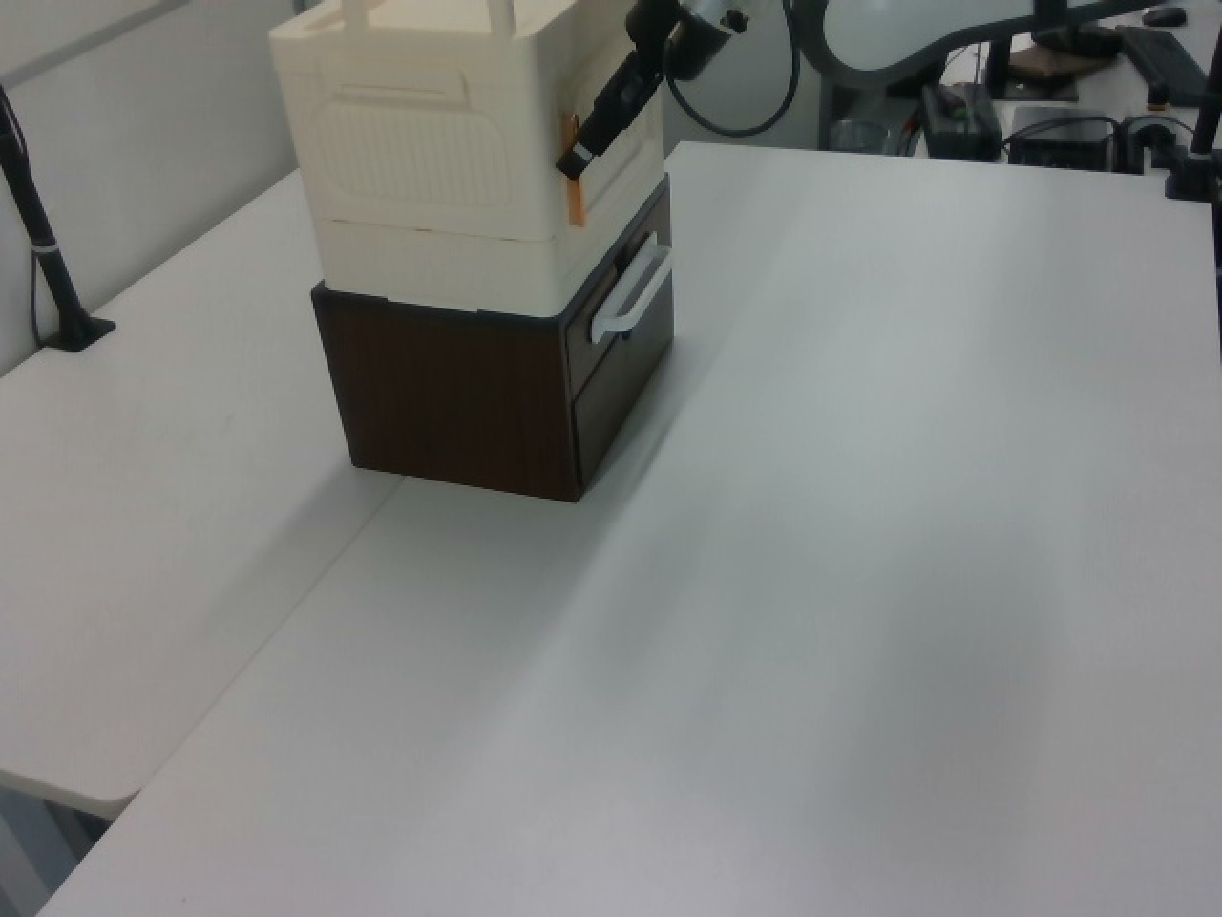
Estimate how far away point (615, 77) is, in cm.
94.1
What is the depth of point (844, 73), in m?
0.801
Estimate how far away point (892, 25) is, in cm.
76.6
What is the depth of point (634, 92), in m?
0.914
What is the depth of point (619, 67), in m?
0.939
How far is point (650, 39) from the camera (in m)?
0.902
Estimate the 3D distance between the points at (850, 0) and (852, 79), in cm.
5.9
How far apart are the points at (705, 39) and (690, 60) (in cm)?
2.1
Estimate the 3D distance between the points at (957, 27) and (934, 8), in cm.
2.2
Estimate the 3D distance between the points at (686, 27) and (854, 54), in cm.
16.3
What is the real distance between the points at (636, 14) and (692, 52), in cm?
5.3
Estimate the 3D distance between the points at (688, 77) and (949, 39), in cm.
22.4
